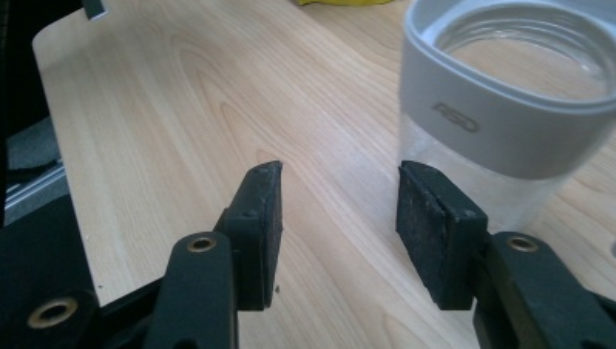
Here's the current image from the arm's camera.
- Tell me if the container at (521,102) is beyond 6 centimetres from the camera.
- yep
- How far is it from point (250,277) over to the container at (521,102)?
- 8.4 centimetres
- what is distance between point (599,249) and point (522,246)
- 13.3 centimetres
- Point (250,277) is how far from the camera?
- 7.4 centimetres
